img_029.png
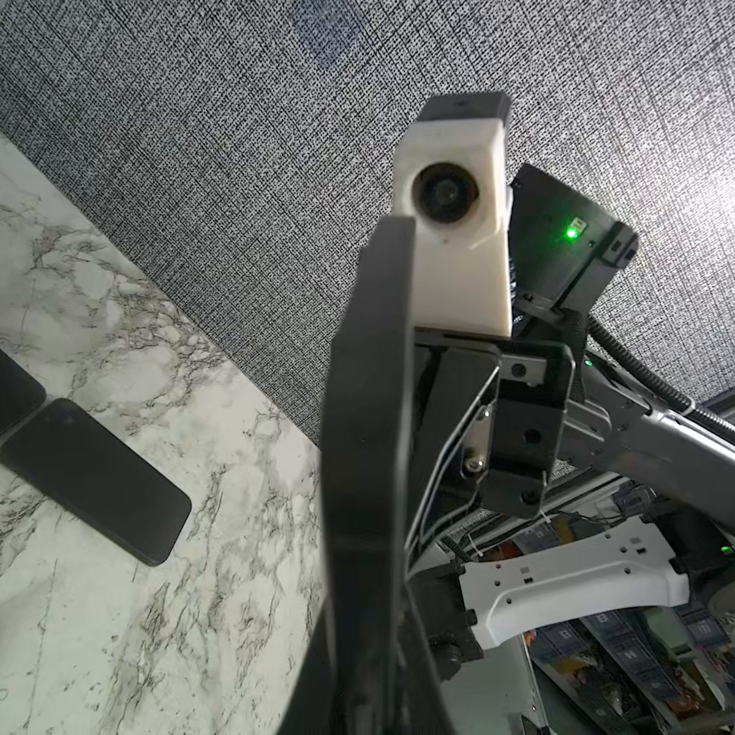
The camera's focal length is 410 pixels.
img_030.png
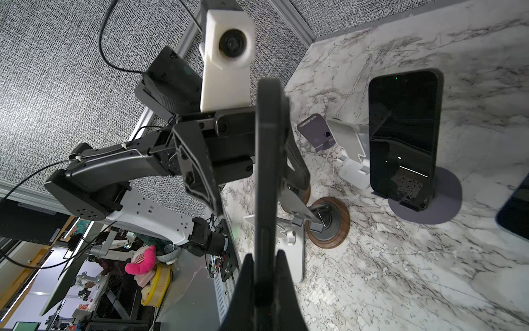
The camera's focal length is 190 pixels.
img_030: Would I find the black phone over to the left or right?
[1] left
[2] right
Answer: 2
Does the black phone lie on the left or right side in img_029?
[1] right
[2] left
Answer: 2
